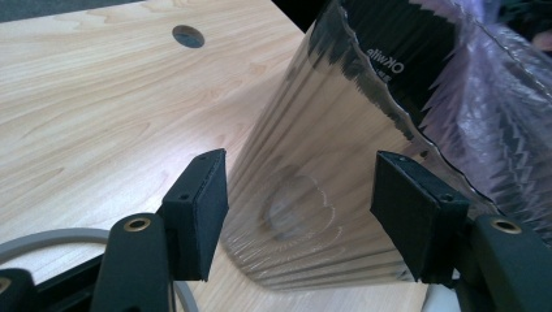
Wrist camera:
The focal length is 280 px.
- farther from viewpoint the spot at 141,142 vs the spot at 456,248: The spot at 141,142
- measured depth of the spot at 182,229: 71 mm
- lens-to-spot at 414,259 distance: 77 mm
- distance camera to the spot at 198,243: 72 mm
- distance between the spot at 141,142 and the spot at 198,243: 281 mm
